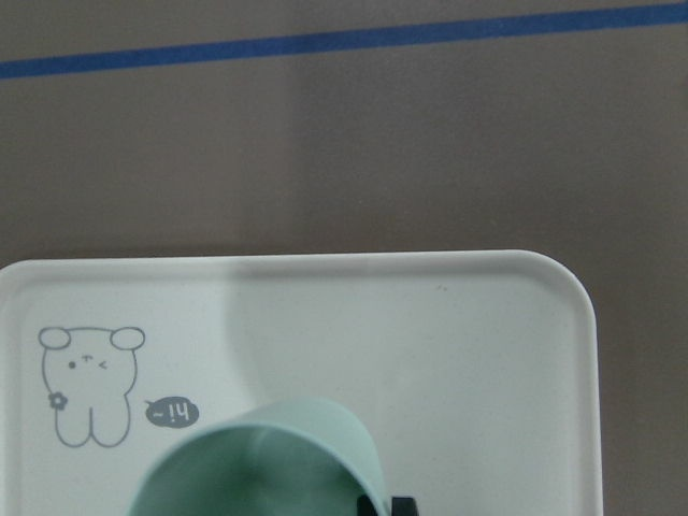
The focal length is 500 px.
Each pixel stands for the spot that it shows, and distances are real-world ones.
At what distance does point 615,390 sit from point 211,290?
0.662 ft

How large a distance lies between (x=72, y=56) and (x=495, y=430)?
288 millimetres

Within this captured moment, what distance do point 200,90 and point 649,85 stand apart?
0.218 meters

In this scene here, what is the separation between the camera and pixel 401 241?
0.243m

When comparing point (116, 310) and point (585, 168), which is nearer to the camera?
point (585, 168)

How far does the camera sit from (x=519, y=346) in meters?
0.236

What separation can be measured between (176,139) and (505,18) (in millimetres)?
175

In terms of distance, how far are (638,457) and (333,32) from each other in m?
0.251

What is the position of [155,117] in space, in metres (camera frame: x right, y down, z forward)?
(-0.099, -0.072, 0.259)

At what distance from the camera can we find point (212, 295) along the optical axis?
0.254 meters

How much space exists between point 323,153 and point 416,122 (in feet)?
0.159

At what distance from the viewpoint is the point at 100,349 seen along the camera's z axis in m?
0.261

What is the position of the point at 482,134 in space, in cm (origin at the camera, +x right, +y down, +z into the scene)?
(6.7, -5.9, 24.1)

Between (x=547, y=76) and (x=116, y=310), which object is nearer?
(x=547, y=76)

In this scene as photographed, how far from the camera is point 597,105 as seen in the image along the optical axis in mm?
234

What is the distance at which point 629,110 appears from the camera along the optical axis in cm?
23.2

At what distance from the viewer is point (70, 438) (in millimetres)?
262

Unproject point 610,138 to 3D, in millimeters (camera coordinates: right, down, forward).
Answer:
(126, -56, 234)

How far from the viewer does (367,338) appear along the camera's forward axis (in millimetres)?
245

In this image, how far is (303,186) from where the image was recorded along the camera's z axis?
249 millimetres
